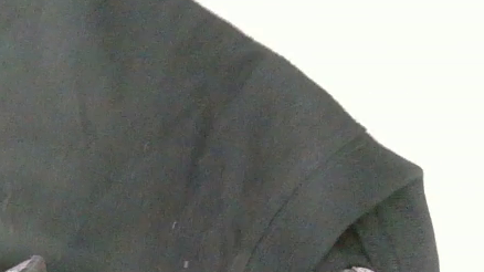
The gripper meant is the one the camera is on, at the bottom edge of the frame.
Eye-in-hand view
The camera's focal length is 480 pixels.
(1) Relative to the gripper, is the black cloth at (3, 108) on the left? True or false?
Solution: true
(2) How far back from the lens is the black cloth in centimeters?
Solution: 18.1 centimeters
